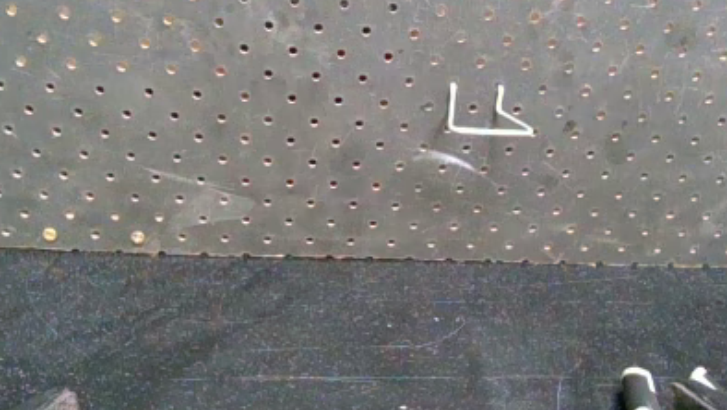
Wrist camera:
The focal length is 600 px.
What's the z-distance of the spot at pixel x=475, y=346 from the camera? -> 32.6cm
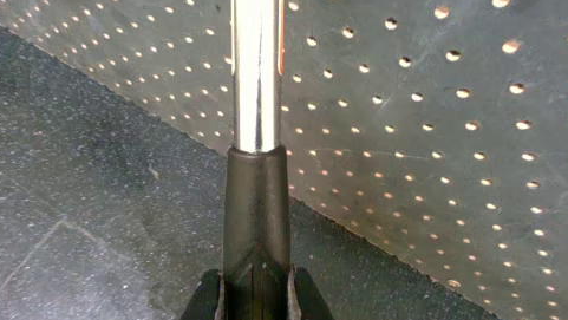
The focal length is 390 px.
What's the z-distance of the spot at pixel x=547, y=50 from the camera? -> 13.6cm
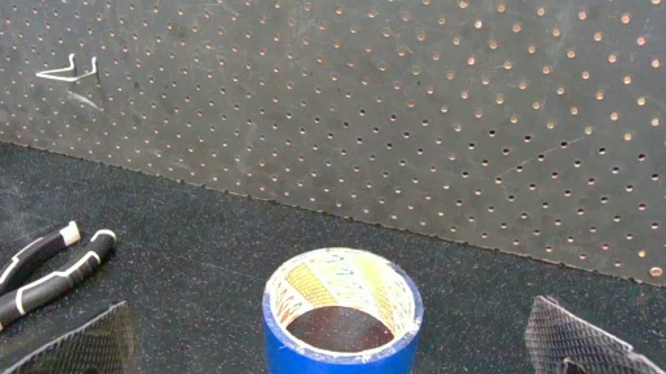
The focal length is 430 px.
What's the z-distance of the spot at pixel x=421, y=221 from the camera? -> 38.1cm
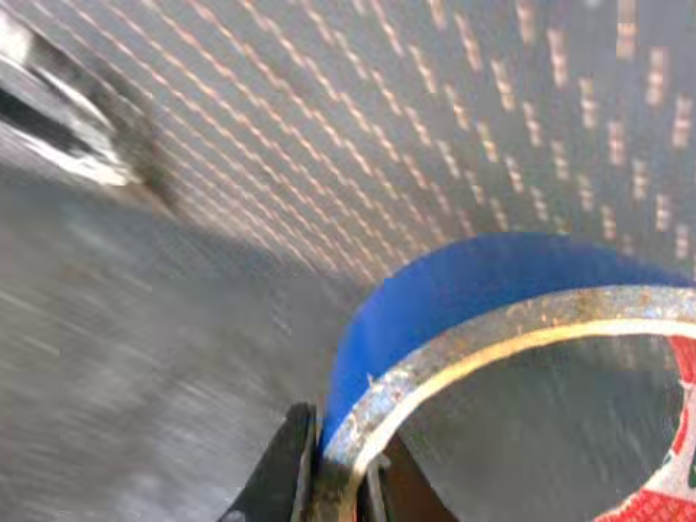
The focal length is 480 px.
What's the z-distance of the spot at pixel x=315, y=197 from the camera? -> 24.6cm
